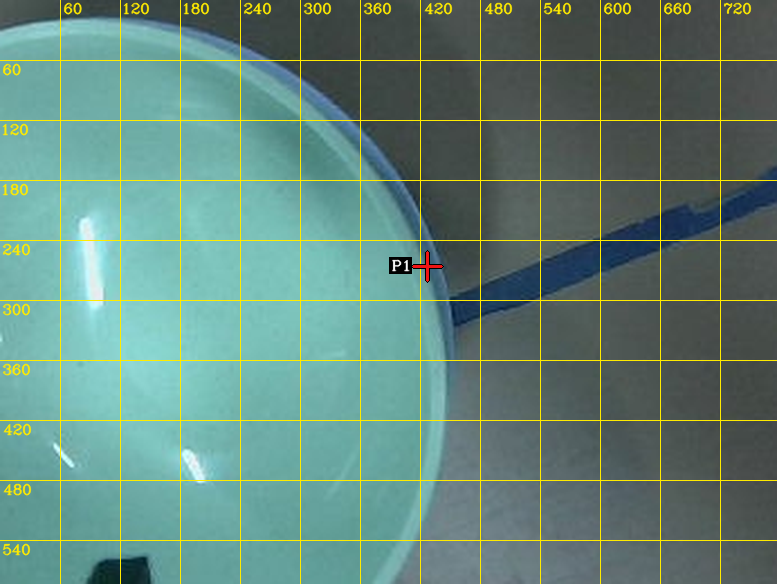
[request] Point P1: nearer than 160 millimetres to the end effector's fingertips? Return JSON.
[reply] {"result": true}
